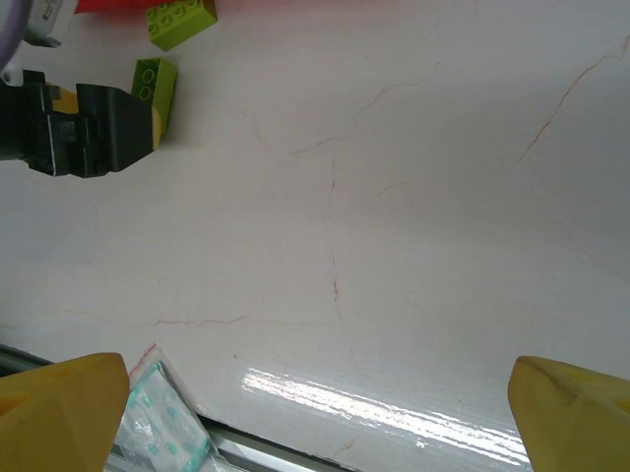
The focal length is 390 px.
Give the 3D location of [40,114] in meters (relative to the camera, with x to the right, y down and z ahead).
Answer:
(-0.179, -0.080, 0.252)

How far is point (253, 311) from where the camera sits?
0.994 feet

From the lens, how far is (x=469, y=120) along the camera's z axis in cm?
25.0

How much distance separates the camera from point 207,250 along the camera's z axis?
0.33 metres

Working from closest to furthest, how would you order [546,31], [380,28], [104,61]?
1. [546,31]
2. [380,28]
3. [104,61]

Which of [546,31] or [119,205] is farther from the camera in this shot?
[119,205]

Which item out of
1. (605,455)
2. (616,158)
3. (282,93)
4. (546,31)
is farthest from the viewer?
(282,93)

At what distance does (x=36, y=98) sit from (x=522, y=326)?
337 millimetres

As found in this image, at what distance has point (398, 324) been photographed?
0.26 metres

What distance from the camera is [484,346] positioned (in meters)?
0.23

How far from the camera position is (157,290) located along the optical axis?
0.35m

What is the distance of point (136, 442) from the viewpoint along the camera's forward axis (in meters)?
0.34

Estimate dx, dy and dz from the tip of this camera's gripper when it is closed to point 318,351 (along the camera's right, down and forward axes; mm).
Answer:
(2, 49, 184)

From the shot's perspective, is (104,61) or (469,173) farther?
(104,61)

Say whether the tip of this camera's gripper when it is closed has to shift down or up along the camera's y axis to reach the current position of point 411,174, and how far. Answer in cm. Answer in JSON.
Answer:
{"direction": "up", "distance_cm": 7.5}

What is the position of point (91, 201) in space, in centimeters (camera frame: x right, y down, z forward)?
(-22.8, -3.6, 39.4)

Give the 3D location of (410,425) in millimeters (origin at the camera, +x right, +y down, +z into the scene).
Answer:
(63, 122, 247)

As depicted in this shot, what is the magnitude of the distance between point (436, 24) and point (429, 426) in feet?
0.88

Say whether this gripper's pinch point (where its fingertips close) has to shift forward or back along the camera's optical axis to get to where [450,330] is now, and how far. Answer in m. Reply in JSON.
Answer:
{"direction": "forward", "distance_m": 0.149}

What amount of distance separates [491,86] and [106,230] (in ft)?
1.17

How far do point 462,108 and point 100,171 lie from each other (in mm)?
256

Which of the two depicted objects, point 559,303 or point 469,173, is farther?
point 469,173

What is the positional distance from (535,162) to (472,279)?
8.0cm

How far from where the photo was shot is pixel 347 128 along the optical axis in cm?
28.4

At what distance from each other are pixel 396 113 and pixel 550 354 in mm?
180

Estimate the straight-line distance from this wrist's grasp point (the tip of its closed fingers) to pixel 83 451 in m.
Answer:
0.05

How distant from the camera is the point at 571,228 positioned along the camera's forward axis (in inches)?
8.71
